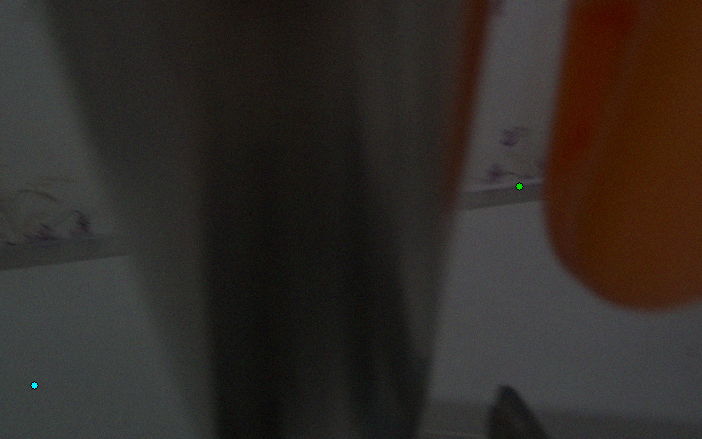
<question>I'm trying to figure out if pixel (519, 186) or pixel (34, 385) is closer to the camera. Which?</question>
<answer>pixel (34, 385)</answer>
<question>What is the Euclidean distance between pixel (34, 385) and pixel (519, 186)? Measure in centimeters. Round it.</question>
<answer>38 cm</answer>
